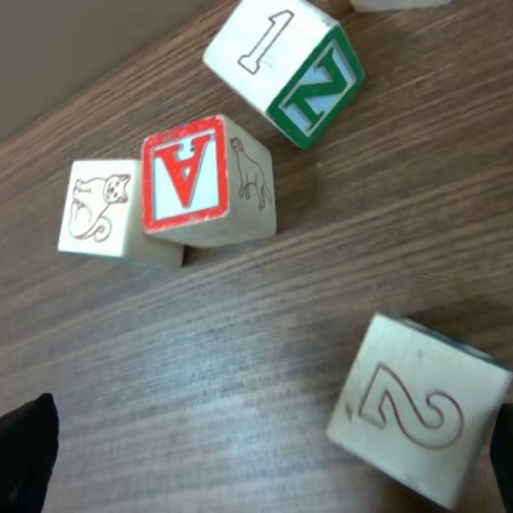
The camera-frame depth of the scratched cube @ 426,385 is 3.8 in.
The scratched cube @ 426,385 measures 1.2 in across.
